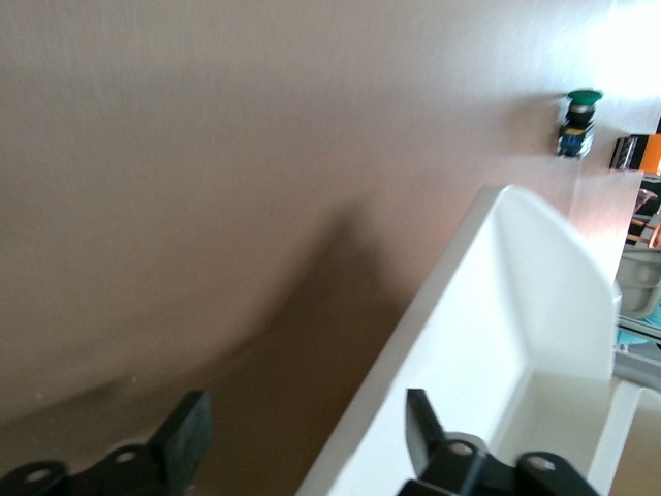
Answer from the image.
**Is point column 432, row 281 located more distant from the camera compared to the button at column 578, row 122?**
No.

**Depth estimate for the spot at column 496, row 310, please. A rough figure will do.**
About 27 cm.

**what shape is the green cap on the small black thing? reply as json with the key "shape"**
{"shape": "round"}

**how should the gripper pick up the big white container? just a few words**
pinch it by a side wall

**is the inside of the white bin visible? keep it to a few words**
yes, it's partly visible

